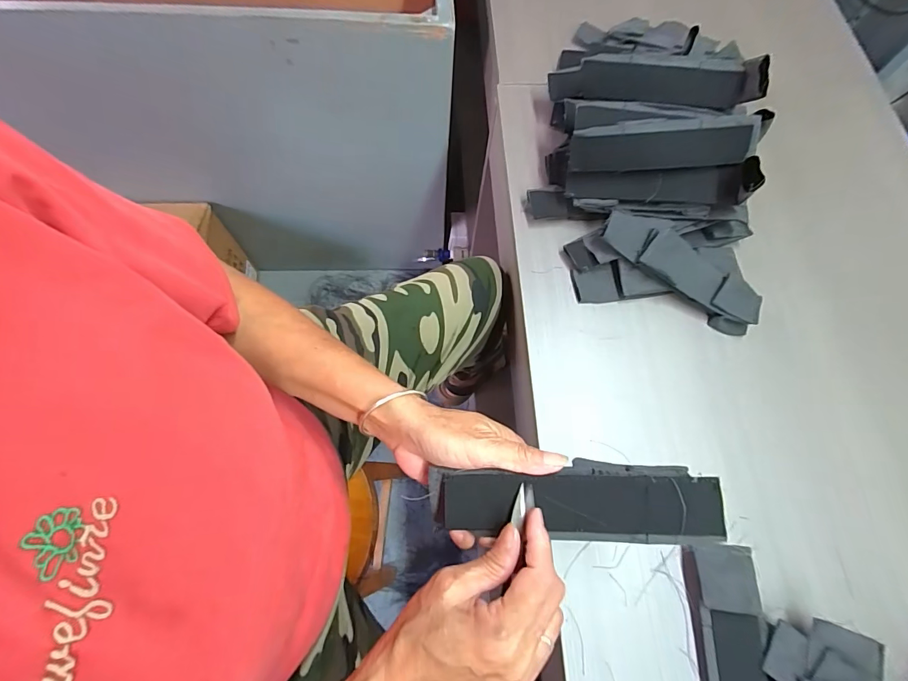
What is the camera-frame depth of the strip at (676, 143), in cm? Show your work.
Edge pixels: (569, 149), (759, 138)
Real span parallel to the image plane ≈ 20.6 cm
Apparent span = √((759 − 569)² + (149 − 138)²) = 190 px
Focal length ≈ 420 px
Depth = focal length × real span / apparent span = 420 × 20.6 / 190 = 45.5 cm
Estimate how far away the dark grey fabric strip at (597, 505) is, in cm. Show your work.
Edge pixels: (429, 492), (723, 505)
Real span parallel to the image plane ≈ 20.2 cm
Apparent span = √((723 − 429)² + (505 − 492)²) = 294 px
Depth = focal length × real span / apparent span = 420 × 20.2 / 294 = 28.9 cm
